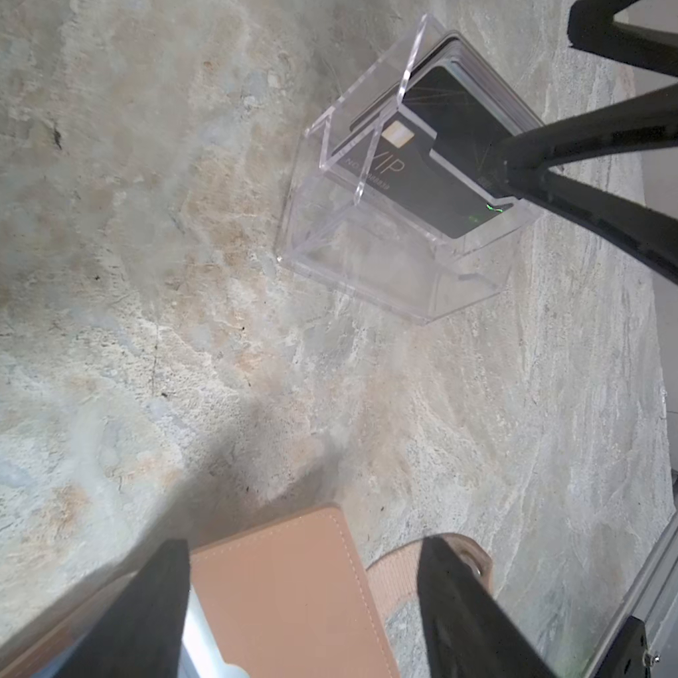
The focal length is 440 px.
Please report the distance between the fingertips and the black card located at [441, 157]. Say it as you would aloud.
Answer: Fourteen centimetres.
